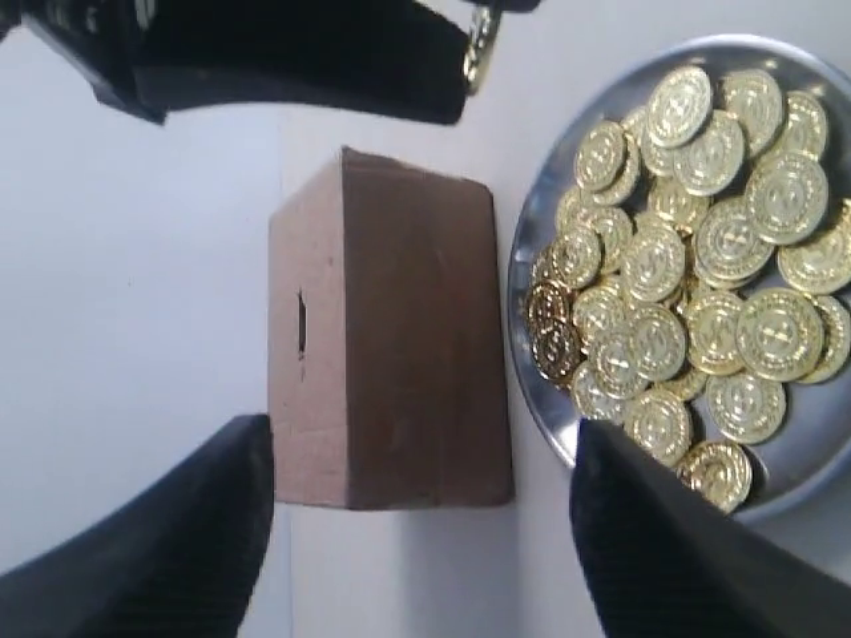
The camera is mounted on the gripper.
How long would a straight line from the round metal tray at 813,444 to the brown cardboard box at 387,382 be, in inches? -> 7.7 inches
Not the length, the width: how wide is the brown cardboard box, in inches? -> 6.2 inches
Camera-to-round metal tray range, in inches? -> 9.3 inches
